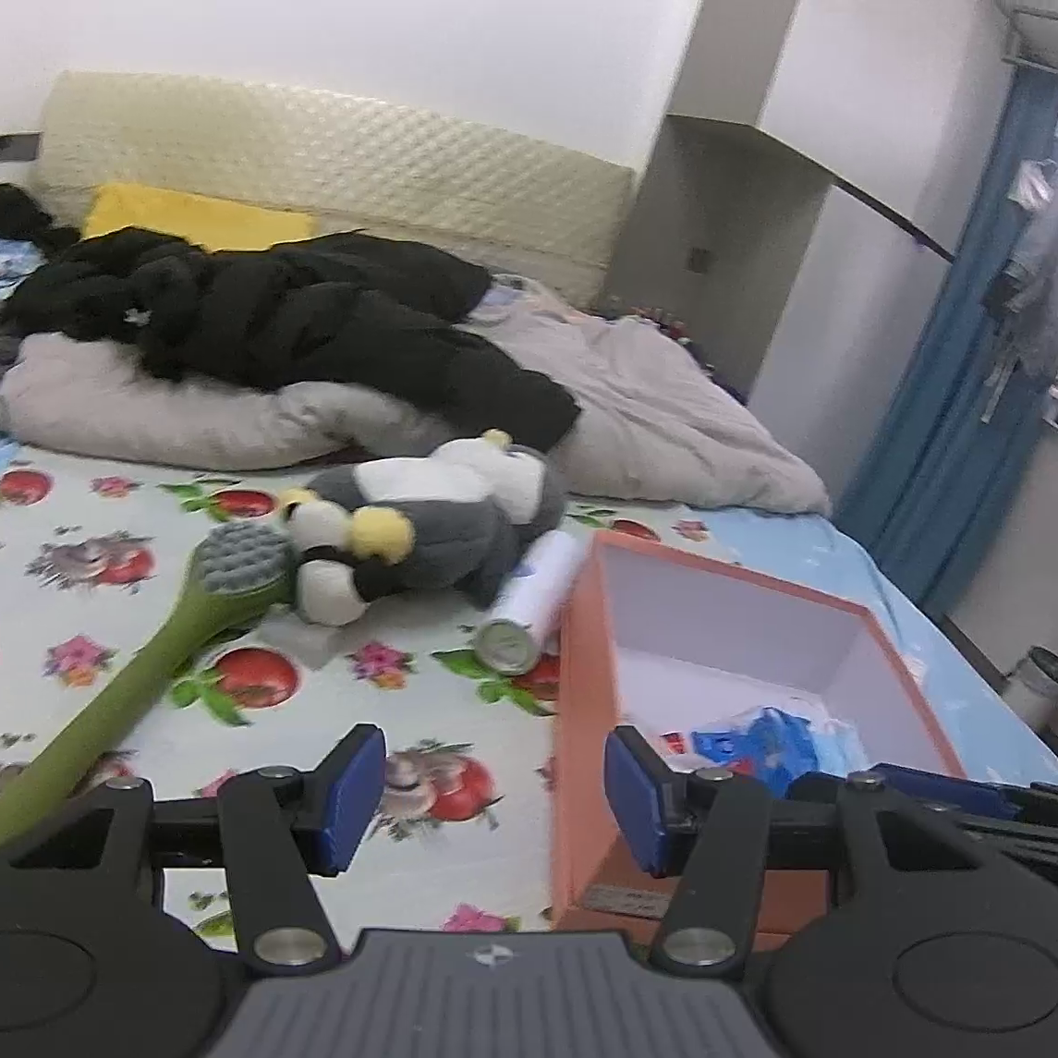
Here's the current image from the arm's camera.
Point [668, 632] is three centimetres above the bed.
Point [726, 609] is seven centimetres above the bed.
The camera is thirty-nine centimetres above the bed.
